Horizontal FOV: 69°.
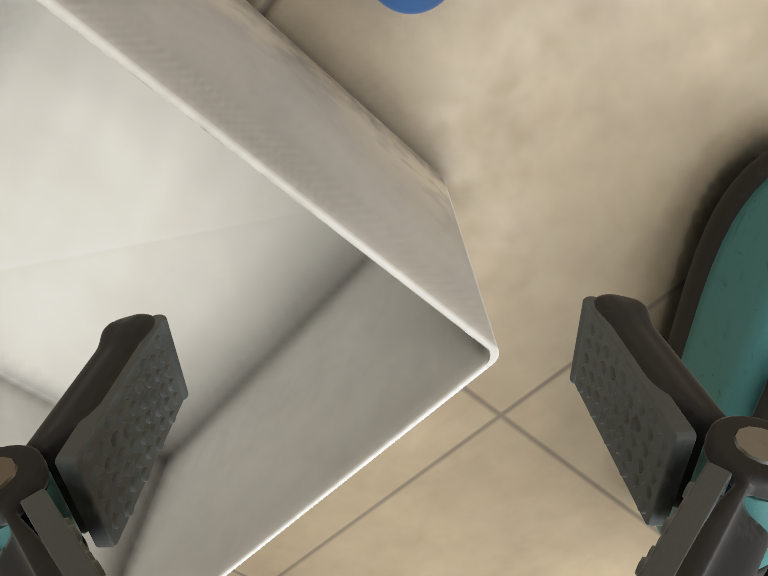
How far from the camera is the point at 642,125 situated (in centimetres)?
49.8

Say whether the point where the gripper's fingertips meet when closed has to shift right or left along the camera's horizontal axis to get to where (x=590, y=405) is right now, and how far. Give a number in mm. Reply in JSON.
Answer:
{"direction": "right", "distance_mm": 49}

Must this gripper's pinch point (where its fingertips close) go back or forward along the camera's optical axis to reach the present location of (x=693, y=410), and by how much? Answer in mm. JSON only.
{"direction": "back", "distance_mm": 39}

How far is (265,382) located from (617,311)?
500 mm

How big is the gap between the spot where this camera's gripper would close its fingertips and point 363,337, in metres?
0.32

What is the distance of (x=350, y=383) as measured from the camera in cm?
41.9

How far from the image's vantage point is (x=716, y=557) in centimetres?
7.7

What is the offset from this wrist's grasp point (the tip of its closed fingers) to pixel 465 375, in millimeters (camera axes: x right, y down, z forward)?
(47, 35, 175)

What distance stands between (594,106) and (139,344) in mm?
472

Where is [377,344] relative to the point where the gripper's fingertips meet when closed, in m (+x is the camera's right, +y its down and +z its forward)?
(-0.003, 0.029, 0.287)

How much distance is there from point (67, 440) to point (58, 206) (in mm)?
505

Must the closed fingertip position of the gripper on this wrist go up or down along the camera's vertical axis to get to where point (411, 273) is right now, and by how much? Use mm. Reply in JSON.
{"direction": "up", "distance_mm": 21}

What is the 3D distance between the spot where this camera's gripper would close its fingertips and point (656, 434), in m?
0.06

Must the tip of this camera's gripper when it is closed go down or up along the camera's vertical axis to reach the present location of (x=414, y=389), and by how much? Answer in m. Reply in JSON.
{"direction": "down", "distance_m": 0.049}

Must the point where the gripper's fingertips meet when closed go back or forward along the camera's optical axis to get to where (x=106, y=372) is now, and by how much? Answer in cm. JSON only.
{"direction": "back", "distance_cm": 2.6}

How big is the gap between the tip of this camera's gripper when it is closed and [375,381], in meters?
0.26

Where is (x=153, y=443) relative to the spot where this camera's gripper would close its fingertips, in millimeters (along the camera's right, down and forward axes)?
(-48, 20, -15)

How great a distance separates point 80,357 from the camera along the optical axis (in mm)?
615

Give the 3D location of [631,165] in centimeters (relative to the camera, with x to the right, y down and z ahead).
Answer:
(23.1, -11.4, 51.8)

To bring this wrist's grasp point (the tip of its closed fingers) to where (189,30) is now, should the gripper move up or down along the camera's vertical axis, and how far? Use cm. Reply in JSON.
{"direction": "up", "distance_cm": 14.9}
